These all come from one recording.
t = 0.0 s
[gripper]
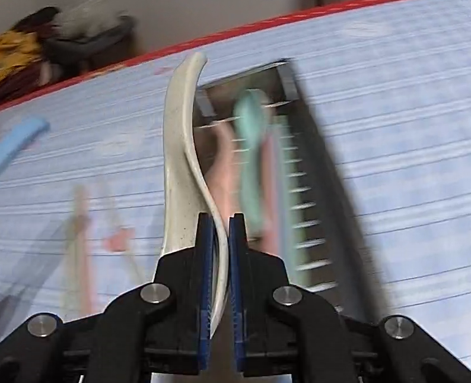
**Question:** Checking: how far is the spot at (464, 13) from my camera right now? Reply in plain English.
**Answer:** The spot at (464, 13) is at a depth of 35.2 centimeters.

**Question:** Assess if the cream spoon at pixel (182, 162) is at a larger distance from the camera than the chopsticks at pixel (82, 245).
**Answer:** no

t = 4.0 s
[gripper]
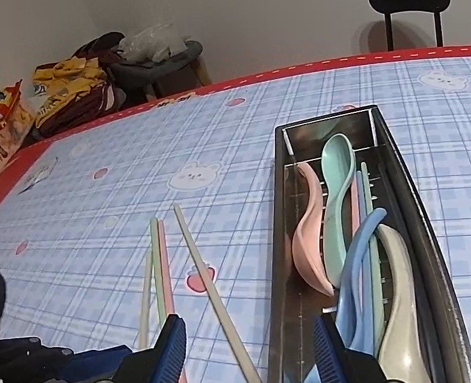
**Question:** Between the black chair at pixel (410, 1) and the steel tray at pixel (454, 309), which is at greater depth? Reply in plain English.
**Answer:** Between the black chair at pixel (410, 1) and the steel tray at pixel (454, 309), the greater distance from the camera belongs to the black chair.

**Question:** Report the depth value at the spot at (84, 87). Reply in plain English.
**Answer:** The z-distance from the camera to the spot at (84, 87) is 98.0 centimeters.

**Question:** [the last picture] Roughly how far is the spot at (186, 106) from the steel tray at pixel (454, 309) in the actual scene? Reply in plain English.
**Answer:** In the real scene, the spot at (186, 106) and the steel tray at pixel (454, 309) are separated by 51.6 centimeters, point to point.

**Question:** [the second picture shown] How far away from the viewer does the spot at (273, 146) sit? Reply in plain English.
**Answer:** Measured from the camera, the spot at (273, 146) is 38.4 centimeters away.

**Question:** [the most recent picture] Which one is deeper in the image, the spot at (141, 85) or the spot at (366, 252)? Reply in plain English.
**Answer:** Of the spot at (366, 252) and the spot at (141, 85), the more remote from the camera is the spot at (141, 85).

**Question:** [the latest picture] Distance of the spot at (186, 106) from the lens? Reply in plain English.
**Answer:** The range from the camera to the spot at (186, 106) is 58.0 centimeters.

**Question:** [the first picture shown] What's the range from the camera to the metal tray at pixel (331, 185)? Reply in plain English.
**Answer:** The z-distance from the camera to the metal tray at pixel (331, 185) is 20.1 centimeters.

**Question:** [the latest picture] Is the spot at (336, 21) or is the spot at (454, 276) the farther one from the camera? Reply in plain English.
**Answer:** Measured from the camera, the farther of the spot at (336, 21) and the spot at (454, 276) is the spot at (336, 21).

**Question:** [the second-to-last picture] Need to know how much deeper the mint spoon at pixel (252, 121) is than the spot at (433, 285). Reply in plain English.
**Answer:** How much farther the mint spoon at pixel (252, 121) is than the spot at (433, 285) from the camera: 13.5 centimeters.

